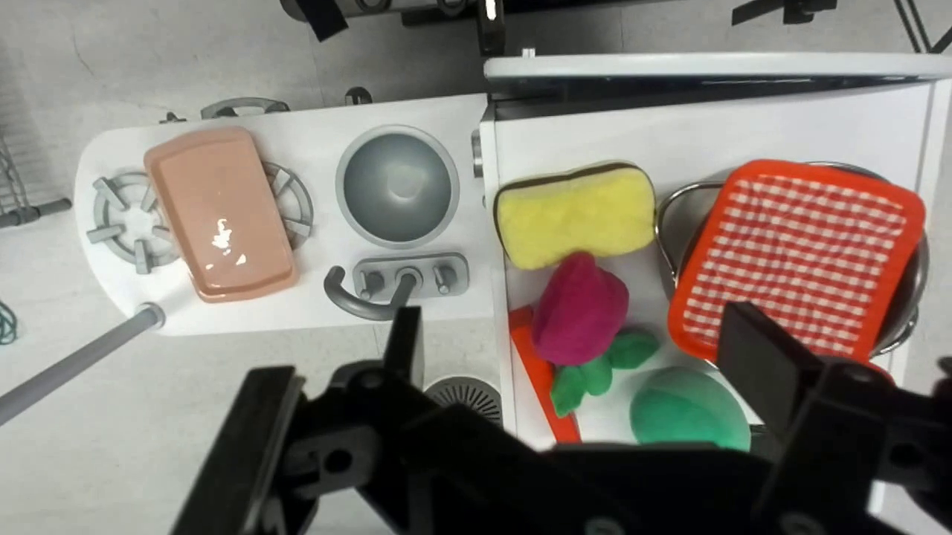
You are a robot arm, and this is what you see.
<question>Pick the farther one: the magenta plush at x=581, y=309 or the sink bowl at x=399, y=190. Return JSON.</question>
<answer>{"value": "sink bowl"}</answer>
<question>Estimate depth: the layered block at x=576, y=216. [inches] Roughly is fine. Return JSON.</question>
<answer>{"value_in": 11}</answer>
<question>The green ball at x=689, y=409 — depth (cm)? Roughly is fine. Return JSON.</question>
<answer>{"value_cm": 32}</answer>
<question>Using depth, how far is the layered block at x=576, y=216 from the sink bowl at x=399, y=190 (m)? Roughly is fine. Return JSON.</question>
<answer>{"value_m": 0.51}</answer>
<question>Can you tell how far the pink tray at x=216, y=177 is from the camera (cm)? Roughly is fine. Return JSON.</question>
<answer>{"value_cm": 72}</answer>
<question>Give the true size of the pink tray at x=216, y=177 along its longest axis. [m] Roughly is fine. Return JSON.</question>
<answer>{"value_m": 0.23}</answer>
